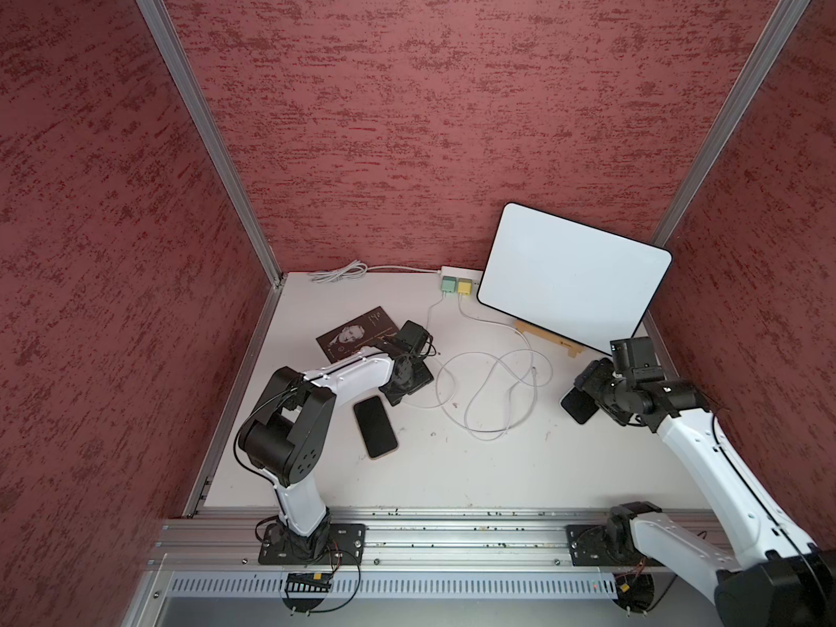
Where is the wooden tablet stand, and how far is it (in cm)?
(575, 348), 101.1 cm
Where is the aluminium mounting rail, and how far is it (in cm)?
(254, 540), 74.2 cm
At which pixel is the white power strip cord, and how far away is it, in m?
(353, 270), 1.220 m
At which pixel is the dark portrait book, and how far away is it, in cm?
(375, 325), 108.9 cm
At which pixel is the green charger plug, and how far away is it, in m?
(448, 283), 1.182 m
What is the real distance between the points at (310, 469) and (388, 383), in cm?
21.4
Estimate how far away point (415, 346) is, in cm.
77.7
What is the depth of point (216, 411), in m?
0.956
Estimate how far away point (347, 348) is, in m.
1.031
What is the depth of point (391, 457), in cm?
86.1
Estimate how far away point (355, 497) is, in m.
0.815
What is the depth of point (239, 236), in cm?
105.8
